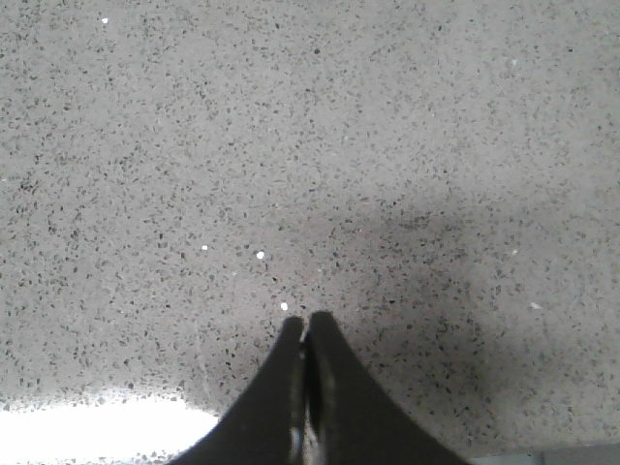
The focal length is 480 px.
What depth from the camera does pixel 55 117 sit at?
252mm

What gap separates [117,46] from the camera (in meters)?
0.264

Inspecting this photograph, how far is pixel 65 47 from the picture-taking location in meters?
0.262

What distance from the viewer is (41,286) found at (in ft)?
0.761

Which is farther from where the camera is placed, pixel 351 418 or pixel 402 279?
pixel 402 279

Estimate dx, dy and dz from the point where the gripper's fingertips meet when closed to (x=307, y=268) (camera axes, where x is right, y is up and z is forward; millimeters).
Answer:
(-3, 8, 125)

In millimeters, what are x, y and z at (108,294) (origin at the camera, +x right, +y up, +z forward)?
(-96, -35, 233)

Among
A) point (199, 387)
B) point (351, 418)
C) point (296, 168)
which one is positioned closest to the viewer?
point (351, 418)

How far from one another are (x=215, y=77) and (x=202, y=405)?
0.556 feet

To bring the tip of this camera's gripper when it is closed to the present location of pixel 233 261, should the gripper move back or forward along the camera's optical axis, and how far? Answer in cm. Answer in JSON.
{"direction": "forward", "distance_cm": 12.4}

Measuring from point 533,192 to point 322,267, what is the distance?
0.121 metres

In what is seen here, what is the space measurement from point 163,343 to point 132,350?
1.4 cm

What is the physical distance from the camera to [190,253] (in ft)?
0.787

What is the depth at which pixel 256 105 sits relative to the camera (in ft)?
0.854

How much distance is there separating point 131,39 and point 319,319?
0.223 metres

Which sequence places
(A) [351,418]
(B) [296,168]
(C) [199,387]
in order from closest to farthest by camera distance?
(A) [351,418], (C) [199,387], (B) [296,168]

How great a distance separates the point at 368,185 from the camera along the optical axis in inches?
9.98

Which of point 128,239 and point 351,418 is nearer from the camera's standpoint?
point 351,418

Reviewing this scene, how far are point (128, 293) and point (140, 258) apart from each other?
0.70 inches

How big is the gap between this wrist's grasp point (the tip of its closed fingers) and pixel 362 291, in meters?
0.126

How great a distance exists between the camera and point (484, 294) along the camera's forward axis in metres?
0.243

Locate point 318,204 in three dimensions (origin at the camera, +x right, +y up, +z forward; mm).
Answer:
(6, 9, 249)

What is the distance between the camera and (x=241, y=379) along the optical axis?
0.746ft

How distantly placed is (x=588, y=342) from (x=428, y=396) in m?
0.086

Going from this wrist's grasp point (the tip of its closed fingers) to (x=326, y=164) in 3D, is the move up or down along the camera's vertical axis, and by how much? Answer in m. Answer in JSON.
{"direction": "up", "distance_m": 0.062}

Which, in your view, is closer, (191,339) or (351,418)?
(351,418)

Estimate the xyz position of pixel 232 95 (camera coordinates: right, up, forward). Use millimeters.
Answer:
(-40, 69, 261)
